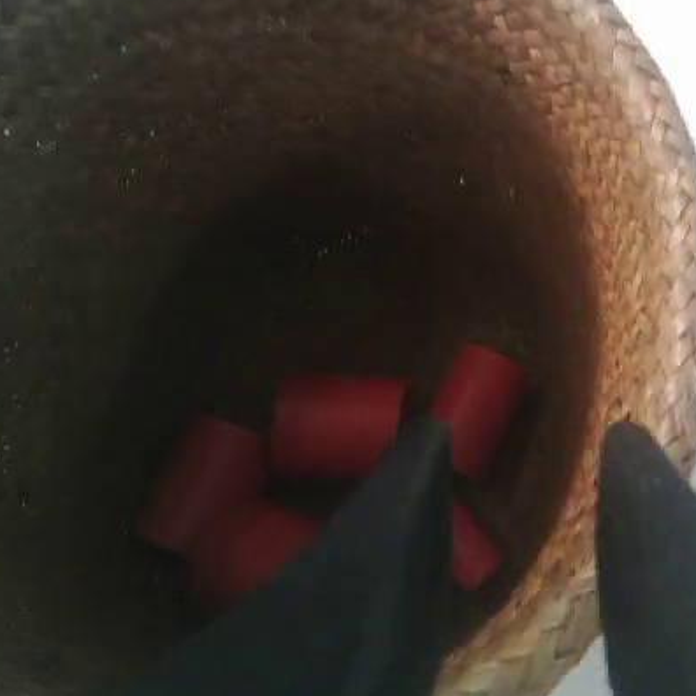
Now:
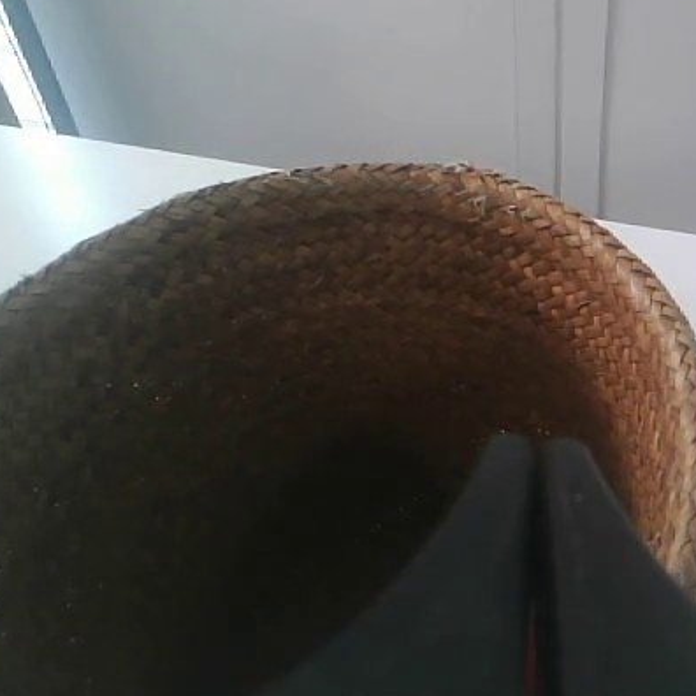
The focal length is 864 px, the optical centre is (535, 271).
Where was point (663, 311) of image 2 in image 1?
[666, 137]
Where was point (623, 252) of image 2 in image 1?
[624, 33]
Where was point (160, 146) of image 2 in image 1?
out of view
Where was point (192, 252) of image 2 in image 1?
out of view
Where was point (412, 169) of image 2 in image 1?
out of view
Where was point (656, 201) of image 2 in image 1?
out of view
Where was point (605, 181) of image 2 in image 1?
out of view
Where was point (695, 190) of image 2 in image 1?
out of view
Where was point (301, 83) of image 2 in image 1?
out of view
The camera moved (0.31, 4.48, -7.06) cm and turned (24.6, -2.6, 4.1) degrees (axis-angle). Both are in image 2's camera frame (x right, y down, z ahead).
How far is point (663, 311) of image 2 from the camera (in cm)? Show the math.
Same point in image 1: (666, 137)
Lens distortion: small
Without the rotation = (666, 137) rotated by (-24.6, 2.6, -4.1) degrees = (714, 504)
Disparity in y = 504 - 311 = 193 px
Pixels from centre = 504 - 271 = 233 px
Depth = (focal length * move down - pixels from centre * move ahead) / disparity = (864 * 4.48 - 233 * (-7.06)) / 193 = (3870.72 - (-1644.98)) / 193 = 5515.7 / 193 = 28.6 cm
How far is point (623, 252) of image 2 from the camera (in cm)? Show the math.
Same point in image 1: (624, 33)
Lens distortion: small
Without the rotation = (624, 33) rotated by (-24.6, 2.6, -4.1) degrees = (658, 403)
Disparity in y = 403 - 252 = 151 px
Pixels from centre = 403 - 271 = 132 px
Depth = (focal length * move down - pixels from centre * move ahead) / disparity = (864 * 4.48 - 132 * (-7.06)) / 151 = (3870.72 - (-931.92)) / 151 = 4802.64 / 151 = 31.8 cm
